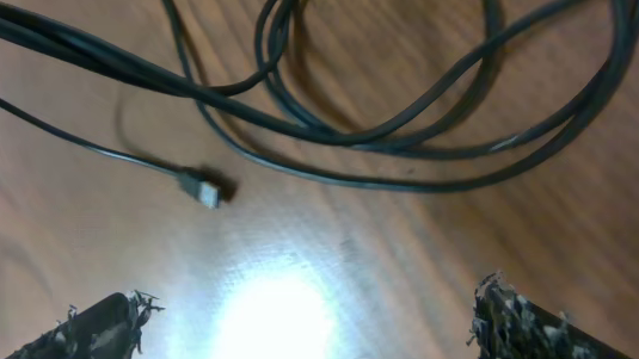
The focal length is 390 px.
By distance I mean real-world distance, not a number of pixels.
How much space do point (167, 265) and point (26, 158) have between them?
16.3cm

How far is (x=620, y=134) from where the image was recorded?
0.154 meters

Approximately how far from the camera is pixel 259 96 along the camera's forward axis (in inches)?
8.43

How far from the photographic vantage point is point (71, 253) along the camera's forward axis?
0.256m

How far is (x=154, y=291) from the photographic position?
0.226 m

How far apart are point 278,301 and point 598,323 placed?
0.441 ft

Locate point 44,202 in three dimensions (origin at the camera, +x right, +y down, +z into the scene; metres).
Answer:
(-0.202, 0.017, 0.272)

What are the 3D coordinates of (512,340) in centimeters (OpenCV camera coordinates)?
(3.9, 3.3, 8.0)

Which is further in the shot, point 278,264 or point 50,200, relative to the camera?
point 50,200

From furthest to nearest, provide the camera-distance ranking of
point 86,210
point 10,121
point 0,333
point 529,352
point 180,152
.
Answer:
point 10,121, point 0,333, point 86,210, point 180,152, point 529,352

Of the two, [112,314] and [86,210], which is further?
[86,210]

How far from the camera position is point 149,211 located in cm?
23.4

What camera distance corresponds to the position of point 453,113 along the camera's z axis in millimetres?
175

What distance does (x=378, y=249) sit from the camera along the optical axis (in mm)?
181

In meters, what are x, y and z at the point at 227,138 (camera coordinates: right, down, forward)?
(-0.052, -0.023, 0.217)

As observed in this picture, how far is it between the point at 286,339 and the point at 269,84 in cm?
13.5

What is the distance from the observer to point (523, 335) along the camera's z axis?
0.077 meters

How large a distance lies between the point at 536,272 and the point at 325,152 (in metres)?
0.105

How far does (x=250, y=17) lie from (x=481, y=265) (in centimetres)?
17.8

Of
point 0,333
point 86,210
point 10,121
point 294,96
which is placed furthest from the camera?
point 10,121

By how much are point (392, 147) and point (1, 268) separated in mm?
310

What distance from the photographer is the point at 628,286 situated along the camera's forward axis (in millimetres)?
147

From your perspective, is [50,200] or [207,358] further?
[50,200]
